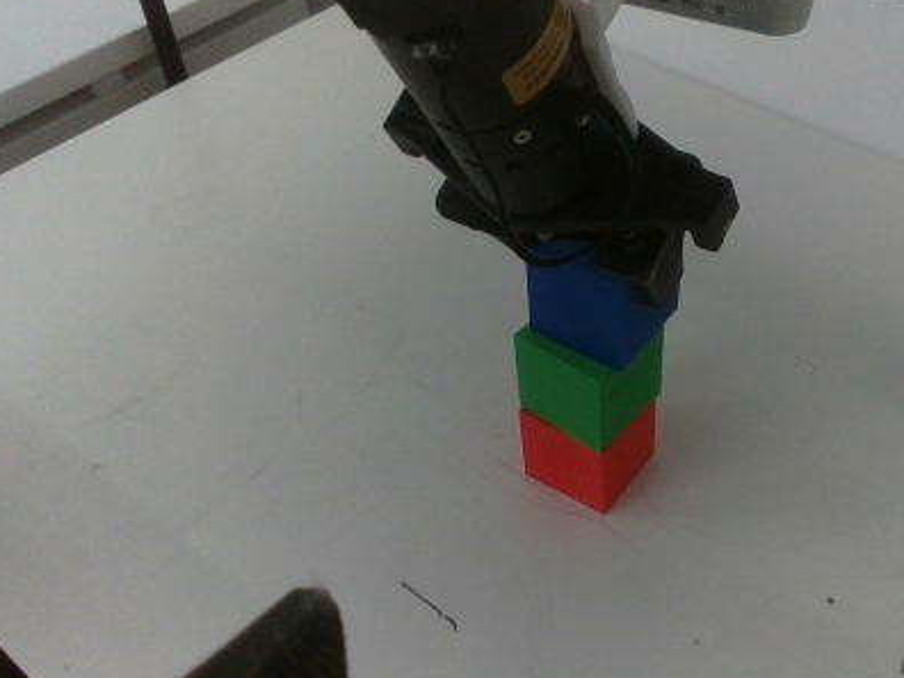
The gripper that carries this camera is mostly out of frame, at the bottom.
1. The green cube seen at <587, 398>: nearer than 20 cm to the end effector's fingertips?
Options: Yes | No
No
